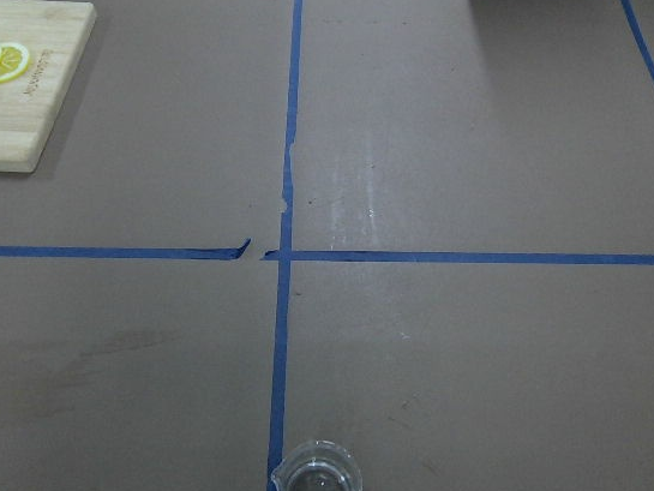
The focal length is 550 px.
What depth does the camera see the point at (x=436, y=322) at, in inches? 18 in from the camera.
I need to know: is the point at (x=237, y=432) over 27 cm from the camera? yes
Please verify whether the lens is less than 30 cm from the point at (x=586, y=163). no
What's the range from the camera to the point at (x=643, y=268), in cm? That's 48 cm.
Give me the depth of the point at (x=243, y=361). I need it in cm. Somewhere near 42 cm.
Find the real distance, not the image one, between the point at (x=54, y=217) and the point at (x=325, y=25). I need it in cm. Best guess: 37 cm.
